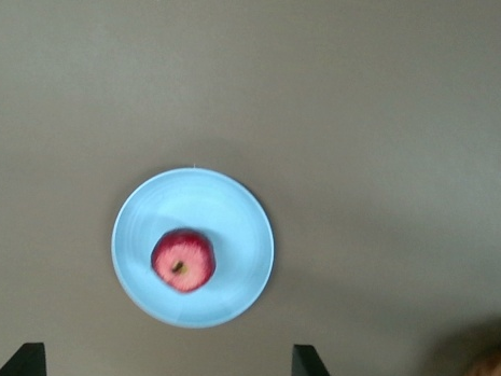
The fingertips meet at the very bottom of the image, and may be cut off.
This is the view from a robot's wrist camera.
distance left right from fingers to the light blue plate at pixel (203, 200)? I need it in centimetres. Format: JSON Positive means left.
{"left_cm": -1.9}
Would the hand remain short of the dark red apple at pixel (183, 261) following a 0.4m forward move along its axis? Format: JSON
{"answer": false}
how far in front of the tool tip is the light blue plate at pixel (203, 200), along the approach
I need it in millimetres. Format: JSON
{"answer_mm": 356}
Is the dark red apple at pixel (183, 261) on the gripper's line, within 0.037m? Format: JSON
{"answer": true}
